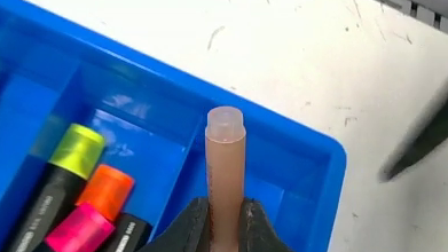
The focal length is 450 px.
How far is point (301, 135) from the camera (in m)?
0.28
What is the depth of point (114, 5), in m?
0.36
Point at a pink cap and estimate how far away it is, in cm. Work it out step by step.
Pixel: (84, 229)
Edge pixels: (64, 219), (95, 249)
Apparent size = √((95 − 64)² + (249 − 219)²) = 43 px
Real size ≈ 2.5 cm
Depth = focal length × real size / apparent size = 450 × 2.5 / 43 = 26.2 cm
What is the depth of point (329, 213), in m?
0.26
